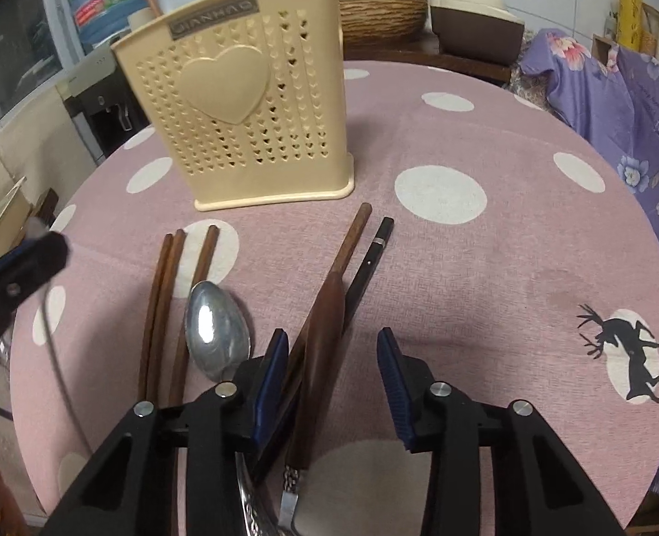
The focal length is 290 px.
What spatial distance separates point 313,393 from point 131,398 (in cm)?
11.6

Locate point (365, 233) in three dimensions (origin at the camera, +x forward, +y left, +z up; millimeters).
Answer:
(179, -23, 22)

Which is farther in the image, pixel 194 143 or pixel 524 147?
pixel 524 147

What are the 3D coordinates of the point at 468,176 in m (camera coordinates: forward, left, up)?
(0.204, -0.113, 0.074)

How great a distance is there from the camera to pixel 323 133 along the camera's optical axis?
0.16 m

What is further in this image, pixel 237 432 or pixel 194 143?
pixel 194 143

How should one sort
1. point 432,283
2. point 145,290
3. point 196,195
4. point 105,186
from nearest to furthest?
1. point 432,283
2. point 145,290
3. point 196,195
4. point 105,186

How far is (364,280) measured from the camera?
0.15 meters

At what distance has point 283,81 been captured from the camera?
131 millimetres

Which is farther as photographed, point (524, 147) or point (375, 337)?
point (524, 147)

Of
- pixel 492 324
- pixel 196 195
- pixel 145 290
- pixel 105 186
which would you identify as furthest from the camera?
pixel 105 186

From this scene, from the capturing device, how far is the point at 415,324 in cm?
13.9

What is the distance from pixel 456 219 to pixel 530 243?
2.22 inches

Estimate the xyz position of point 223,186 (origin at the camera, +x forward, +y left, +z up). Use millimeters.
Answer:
(199, 81, 62)

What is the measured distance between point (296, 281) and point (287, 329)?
0.03 m

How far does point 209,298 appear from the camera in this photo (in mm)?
139

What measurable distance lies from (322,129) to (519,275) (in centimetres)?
15.0

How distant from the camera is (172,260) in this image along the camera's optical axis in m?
0.18

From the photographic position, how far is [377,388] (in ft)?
0.40

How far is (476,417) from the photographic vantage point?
0.06 meters

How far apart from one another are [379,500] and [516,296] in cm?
12.9

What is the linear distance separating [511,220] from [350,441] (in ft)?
0.58

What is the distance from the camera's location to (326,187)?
0.651 feet
